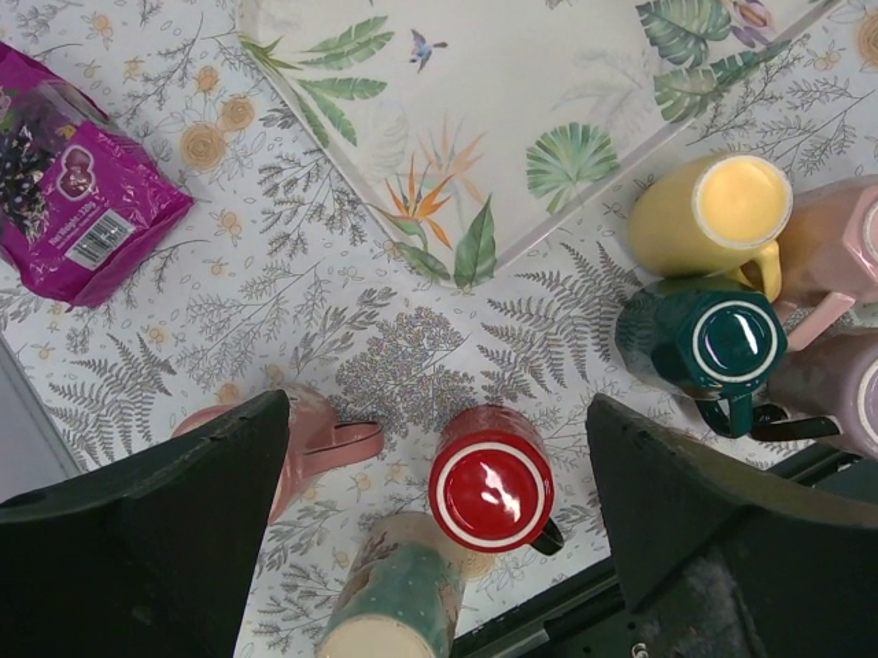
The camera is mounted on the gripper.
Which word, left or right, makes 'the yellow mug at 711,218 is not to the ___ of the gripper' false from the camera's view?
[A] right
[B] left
[A] right
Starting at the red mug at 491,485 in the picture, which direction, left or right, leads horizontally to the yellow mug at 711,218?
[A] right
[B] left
[A] right
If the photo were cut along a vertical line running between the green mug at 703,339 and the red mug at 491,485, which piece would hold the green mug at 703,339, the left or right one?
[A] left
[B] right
[B] right
